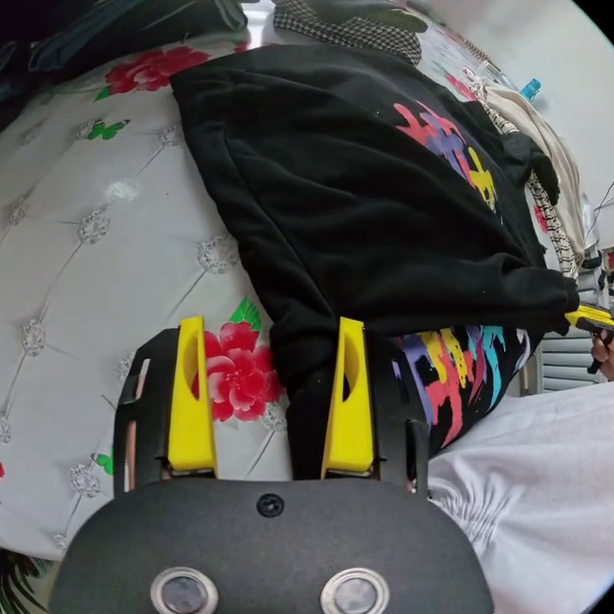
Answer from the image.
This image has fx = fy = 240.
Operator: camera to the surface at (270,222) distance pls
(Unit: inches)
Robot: 8.0in
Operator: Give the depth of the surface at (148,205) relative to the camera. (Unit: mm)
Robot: 202mm
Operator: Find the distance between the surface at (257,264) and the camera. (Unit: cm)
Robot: 20.9cm
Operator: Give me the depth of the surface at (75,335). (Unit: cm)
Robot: 16.3cm
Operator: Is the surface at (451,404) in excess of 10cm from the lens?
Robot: yep
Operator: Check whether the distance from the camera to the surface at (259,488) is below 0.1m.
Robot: yep
